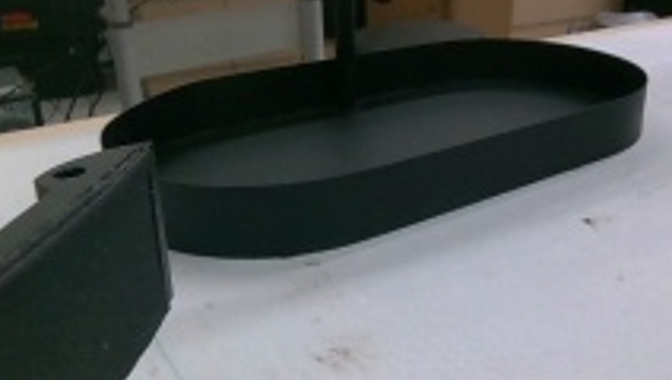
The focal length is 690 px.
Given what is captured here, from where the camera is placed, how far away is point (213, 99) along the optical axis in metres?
0.381

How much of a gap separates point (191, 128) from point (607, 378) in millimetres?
253

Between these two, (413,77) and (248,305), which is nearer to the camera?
(248,305)

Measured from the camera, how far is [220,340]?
22.2 centimetres

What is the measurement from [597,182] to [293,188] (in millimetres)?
147

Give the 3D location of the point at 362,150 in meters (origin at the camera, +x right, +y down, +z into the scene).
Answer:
(0.015, -0.021, 0.360)

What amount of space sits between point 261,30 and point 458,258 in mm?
1860

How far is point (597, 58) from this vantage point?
0.414 meters

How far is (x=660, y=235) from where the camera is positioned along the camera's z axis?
0.857 feet

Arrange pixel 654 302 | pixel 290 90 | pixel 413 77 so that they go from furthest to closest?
pixel 413 77
pixel 290 90
pixel 654 302

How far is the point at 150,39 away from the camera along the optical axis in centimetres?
182.7

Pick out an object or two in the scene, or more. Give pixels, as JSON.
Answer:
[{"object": "tray", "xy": [388, 150]}]

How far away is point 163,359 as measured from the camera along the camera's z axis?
0.708 ft

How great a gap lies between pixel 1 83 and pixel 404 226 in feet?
5.254

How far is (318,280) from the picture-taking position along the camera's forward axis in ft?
0.819

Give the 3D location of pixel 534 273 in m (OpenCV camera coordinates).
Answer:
(0.071, 0.030, 0.242)

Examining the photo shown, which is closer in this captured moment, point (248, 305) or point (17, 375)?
point (17, 375)

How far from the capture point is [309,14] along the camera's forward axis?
6.620 ft
